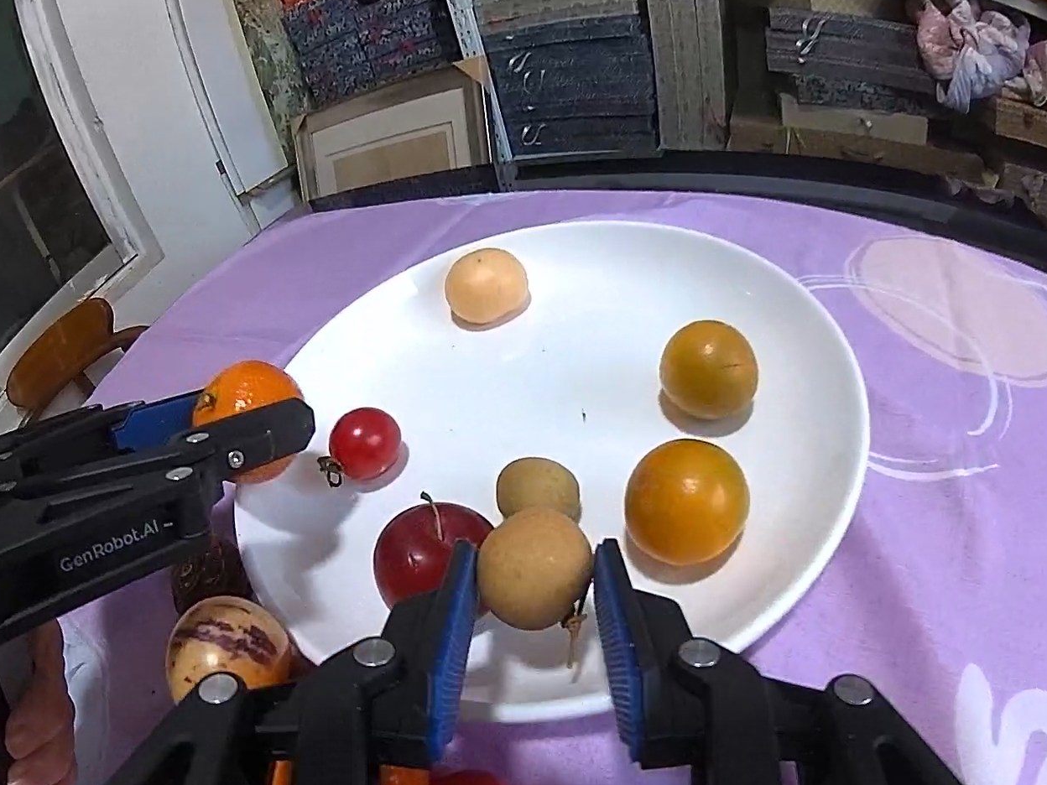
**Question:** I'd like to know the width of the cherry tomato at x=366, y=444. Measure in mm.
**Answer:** 30

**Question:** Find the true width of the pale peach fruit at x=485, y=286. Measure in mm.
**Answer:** 46

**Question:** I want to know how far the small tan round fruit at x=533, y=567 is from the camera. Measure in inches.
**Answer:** 4.3

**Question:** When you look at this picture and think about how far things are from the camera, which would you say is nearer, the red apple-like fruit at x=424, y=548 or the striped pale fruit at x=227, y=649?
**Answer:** striped pale fruit

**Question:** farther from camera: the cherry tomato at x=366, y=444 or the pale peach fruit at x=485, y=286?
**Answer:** pale peach fruit

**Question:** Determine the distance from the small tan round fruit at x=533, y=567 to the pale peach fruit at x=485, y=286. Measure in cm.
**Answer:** 18.6

